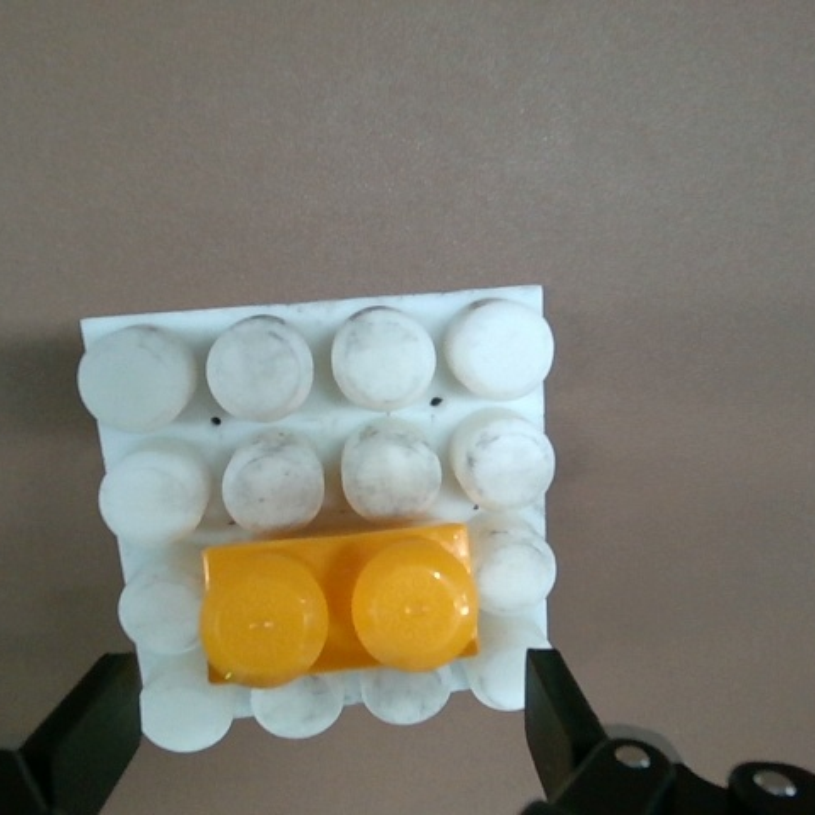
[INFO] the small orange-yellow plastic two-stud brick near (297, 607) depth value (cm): 13
